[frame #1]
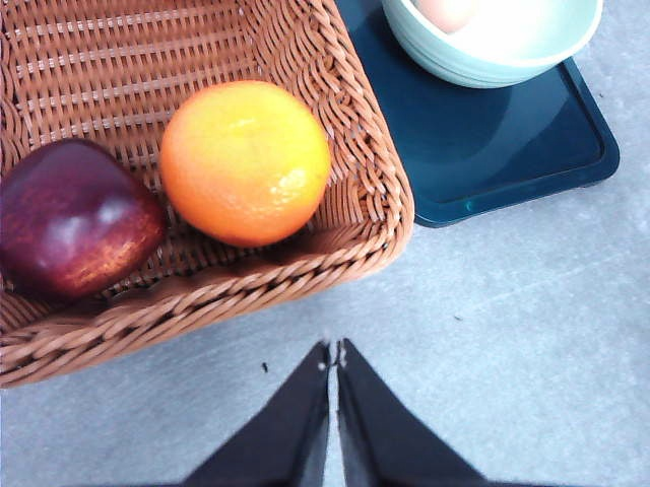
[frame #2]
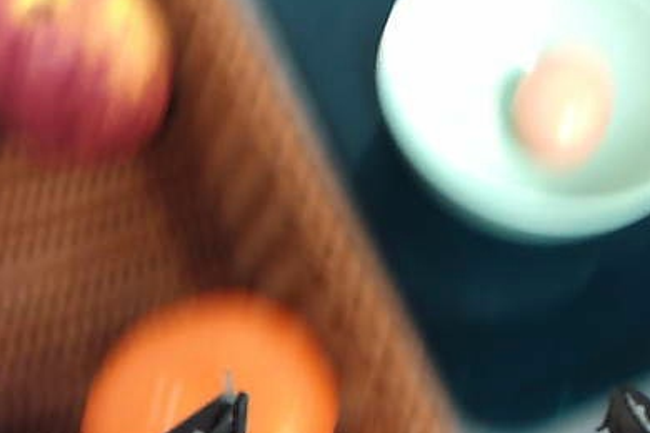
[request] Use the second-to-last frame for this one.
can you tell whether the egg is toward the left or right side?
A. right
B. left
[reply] A.
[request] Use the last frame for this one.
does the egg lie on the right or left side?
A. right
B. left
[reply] A.
